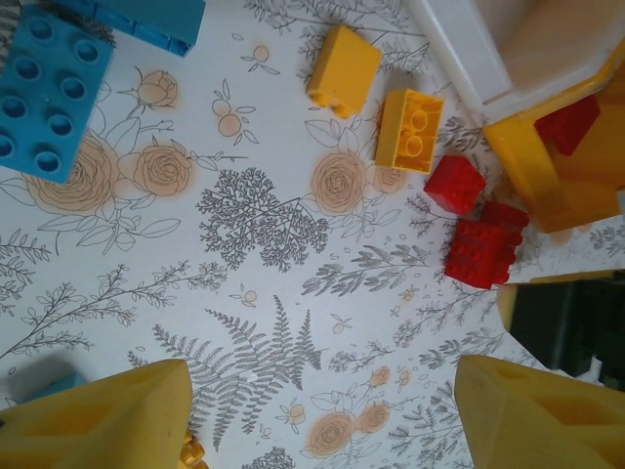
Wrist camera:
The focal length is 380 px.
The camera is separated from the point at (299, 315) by 26 cm.
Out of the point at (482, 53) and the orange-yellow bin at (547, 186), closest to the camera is the point at (482, 53).
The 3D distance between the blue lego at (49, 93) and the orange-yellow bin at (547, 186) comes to 31 cm.
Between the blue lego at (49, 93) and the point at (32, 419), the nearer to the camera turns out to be the point at (32, 419).
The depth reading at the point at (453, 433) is 37 cm.
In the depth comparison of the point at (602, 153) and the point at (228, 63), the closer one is the point at (228, 63).
